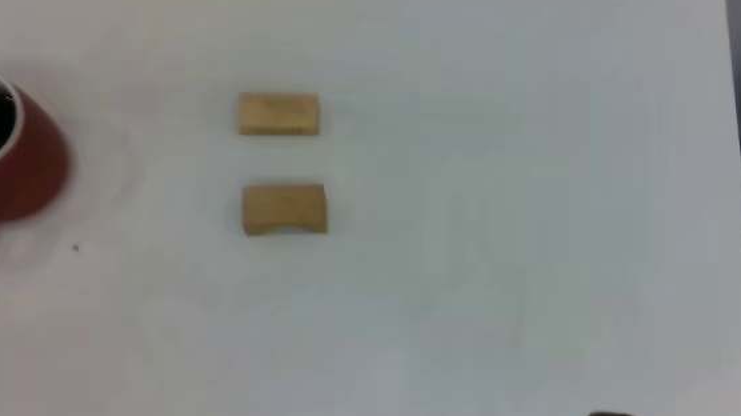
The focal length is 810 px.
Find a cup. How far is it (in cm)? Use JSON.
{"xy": [21, 162], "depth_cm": 55.4}
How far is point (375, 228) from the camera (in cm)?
62.6
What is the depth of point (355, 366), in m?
0.59
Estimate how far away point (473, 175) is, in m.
0.65
